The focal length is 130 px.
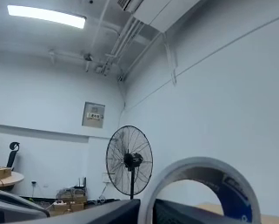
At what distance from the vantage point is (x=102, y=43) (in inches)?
98.09

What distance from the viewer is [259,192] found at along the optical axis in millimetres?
562

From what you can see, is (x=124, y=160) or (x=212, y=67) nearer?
(x=212, y=67)

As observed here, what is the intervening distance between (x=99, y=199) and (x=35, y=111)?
2.228 m

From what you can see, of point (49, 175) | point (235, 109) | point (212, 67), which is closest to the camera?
point (235, 109)

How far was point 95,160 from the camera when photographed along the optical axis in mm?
2578

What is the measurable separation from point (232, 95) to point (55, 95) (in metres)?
2.964

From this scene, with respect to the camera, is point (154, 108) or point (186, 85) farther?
point (154, 108)

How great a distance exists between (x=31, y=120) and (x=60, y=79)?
41.05 inches

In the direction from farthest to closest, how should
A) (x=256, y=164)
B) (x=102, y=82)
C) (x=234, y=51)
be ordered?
1. (x=102, y=82)
2. (x=234, y=51)
3. (x=256, y=164)

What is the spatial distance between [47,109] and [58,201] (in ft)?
5.820

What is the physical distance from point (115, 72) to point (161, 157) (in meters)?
2.403

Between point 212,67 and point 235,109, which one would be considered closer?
point 235,109

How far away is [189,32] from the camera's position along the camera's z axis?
5.223 feet

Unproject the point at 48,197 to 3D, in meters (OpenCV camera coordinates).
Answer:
(-1.823, 1.577, 1.935)

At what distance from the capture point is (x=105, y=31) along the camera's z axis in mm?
2224

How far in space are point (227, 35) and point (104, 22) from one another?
5.976ft

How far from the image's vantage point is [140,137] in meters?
1.419

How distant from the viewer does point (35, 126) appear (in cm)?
219.4

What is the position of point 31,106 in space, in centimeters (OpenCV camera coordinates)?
(-214.0, -17.8, 224.5)

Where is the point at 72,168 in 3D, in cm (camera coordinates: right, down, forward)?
(-137.3, 109.8, 233.6)

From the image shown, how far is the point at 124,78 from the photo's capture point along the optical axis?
3.329m

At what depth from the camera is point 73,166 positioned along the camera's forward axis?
2.357m
